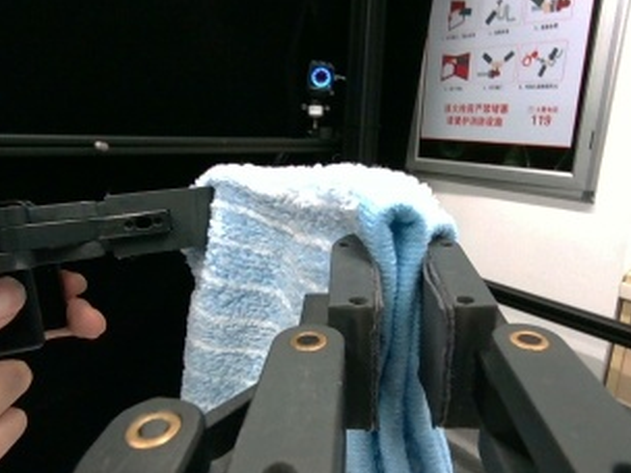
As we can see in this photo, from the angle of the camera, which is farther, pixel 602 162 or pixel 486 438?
pixel 602 162

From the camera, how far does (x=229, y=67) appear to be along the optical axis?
1173 millimetres

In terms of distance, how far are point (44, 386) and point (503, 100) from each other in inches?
56.43

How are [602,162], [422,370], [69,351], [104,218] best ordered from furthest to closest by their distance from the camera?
[69,351]
[602,162]
[104,218]
[422,370]

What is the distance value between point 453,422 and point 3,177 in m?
1.080

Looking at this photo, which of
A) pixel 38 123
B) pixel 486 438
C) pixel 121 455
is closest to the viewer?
pixel 121 455

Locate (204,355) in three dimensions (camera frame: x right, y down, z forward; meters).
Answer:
(-0.043, 0.046, 0.179)

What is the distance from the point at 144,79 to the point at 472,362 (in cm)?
112.3

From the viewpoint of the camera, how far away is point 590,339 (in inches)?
45.72

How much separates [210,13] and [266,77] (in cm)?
20.9

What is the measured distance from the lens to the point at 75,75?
96.8 cm

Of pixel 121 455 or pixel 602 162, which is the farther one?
pixel 602 162

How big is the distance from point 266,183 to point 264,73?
1.160 m

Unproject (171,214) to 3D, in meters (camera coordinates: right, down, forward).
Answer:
(-0.055, -0.008, 0.180)

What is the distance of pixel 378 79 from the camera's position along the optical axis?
52.50 inches

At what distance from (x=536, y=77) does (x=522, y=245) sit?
466 mm

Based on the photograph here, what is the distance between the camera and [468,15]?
1282mm

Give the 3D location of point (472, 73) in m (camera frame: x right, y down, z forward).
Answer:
(0.464, -0.482, 1.300)

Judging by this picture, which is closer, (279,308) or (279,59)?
(279,308)

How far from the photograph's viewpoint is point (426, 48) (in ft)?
4.624

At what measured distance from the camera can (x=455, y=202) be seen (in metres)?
1.428

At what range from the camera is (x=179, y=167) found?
116.4 centimetres

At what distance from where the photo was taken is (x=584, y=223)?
44.44 inches
